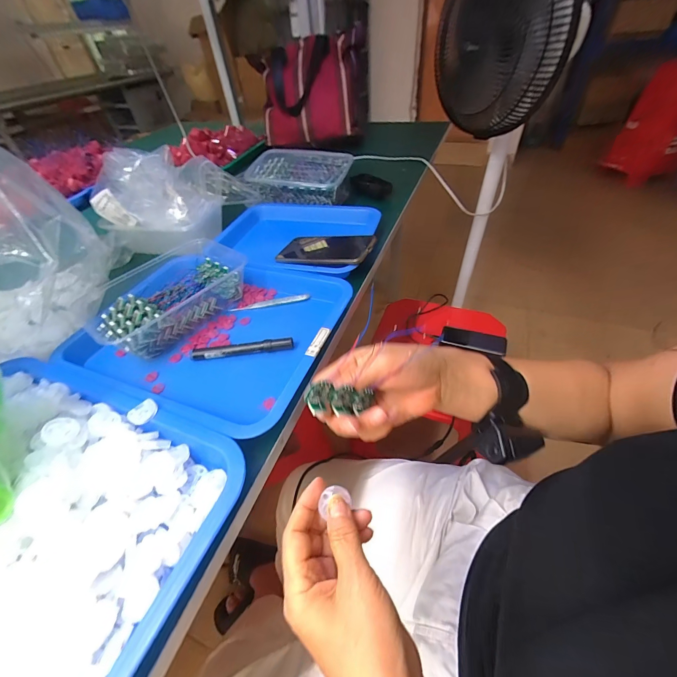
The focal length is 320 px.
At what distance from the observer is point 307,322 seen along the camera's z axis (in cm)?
47.9

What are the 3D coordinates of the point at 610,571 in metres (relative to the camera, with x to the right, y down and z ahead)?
(0.169, 0.145, 0.199)

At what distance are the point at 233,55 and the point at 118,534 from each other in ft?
9.249

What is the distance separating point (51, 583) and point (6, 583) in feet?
0.104

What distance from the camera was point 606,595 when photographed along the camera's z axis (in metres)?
0.193

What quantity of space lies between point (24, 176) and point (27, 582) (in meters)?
0.444

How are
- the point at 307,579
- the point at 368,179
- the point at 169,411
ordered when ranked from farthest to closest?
the point at 368,179 → the point at 169,411 → the point at 307,579

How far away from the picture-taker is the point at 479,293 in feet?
5.208

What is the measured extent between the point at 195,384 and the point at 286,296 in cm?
18.1

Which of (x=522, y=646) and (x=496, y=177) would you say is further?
(x=496, y=177)

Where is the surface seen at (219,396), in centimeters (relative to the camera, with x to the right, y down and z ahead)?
(-14.6, 7.2, 39.5)

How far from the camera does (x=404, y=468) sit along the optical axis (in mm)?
539

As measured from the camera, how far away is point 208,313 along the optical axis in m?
0.454

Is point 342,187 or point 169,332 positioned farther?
point 342,187

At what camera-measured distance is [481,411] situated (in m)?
0.310

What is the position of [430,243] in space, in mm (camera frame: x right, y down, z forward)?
(511, -528, 1787)

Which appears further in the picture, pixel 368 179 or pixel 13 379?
pixel 368 179

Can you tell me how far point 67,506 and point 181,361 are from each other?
188 millimetres

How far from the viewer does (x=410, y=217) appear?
1.614 metres

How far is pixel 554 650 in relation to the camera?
199 mm

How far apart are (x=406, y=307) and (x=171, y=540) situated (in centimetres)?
70.8

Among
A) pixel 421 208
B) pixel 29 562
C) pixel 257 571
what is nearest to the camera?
pixel 29 562

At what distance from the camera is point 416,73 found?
170.2cm
